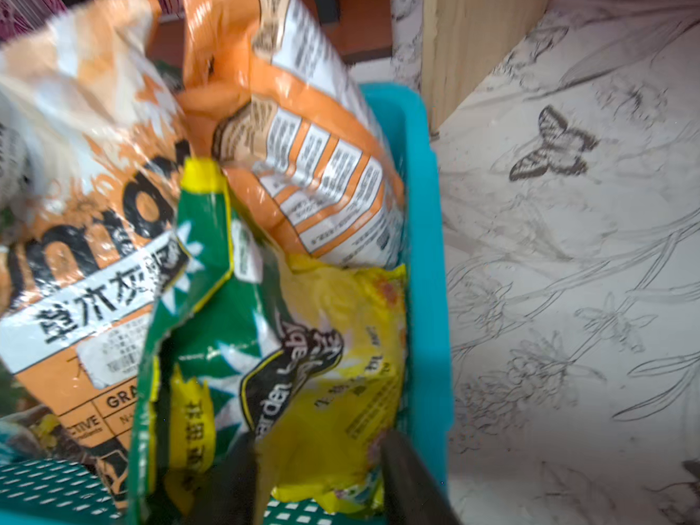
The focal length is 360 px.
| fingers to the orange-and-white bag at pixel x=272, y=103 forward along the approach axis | 11.3 centimeters |
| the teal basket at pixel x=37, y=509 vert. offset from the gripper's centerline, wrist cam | down 8.8 centimeters |
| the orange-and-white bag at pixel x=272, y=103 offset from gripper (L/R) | left 2.4 centimeters |
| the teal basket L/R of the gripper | left |
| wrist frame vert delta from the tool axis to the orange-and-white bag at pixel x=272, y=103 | up 7.2 centimeters |
